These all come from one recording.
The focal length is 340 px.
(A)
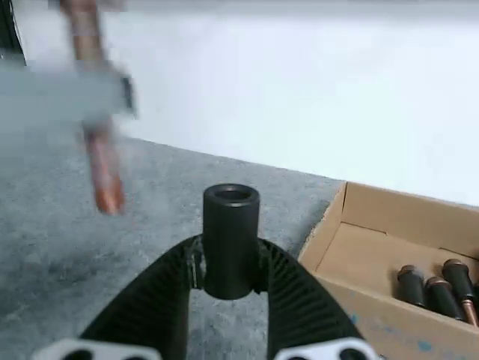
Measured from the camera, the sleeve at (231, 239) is 10.4 centimetres away.
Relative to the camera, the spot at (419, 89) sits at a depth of 38.7 centimetres.
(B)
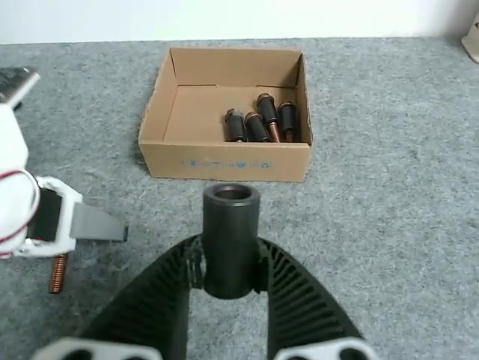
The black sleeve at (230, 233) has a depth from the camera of 9.8 centimetres.
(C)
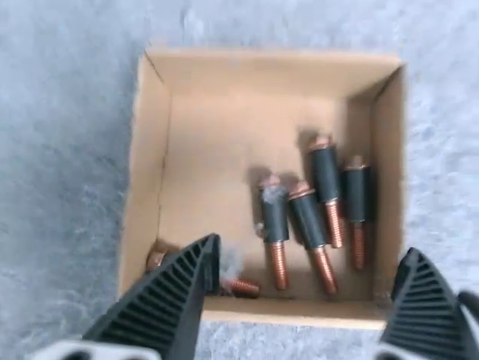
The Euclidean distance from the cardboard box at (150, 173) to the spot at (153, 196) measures 1.6 centimetres.
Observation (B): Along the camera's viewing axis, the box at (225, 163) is 31.2 centimetres out.
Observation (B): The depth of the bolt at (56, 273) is 26.7 centimetres.
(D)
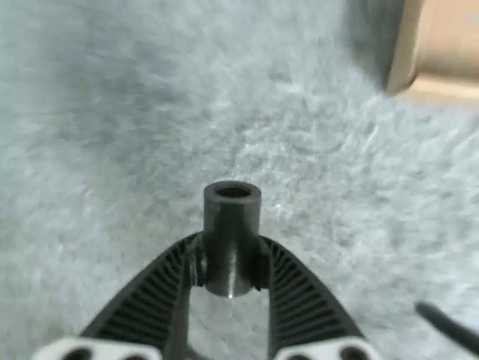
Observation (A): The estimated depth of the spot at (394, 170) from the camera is 43.6 centimetres.
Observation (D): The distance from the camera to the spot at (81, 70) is 22.1 centimetres.
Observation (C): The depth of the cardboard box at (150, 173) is 22.3 centimetres.
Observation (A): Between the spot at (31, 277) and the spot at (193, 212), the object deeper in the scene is the spot at (193, 212).
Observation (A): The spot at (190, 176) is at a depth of 47.9 centimetres.
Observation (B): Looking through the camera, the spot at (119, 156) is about 35.2 centimetres away.
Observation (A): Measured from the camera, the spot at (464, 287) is 26.8 centimetres away.
